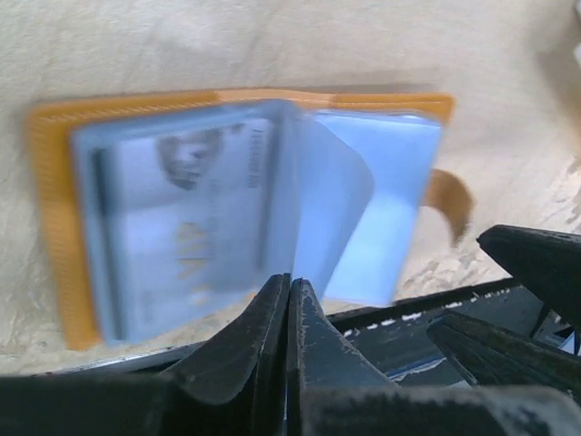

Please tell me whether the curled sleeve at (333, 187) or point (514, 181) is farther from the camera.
point (514, 181)

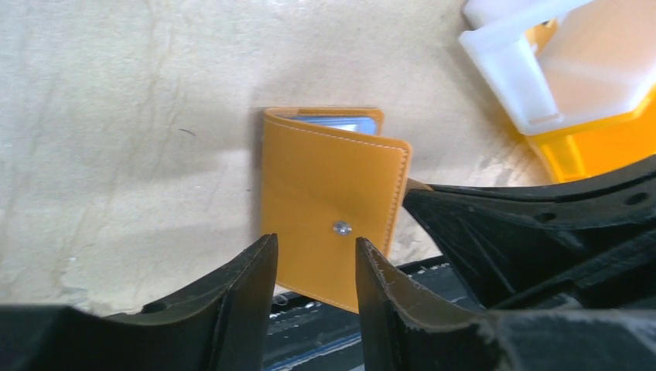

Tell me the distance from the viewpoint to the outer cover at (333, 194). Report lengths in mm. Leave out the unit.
162

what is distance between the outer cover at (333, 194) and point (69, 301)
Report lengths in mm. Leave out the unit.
146

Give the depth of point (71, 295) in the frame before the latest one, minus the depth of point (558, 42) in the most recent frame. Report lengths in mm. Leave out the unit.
-81

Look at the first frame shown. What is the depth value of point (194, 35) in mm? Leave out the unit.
145

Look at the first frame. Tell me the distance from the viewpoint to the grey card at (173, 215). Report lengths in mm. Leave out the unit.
176

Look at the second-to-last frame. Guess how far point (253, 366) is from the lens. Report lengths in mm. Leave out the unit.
79

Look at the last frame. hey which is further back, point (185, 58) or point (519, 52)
point (519, 52)

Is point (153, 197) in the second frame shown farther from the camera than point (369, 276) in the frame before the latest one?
No.

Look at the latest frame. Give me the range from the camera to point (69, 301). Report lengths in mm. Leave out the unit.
168

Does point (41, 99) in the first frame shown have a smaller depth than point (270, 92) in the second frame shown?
Yes.

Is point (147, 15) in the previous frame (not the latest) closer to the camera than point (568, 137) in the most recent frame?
Yes.

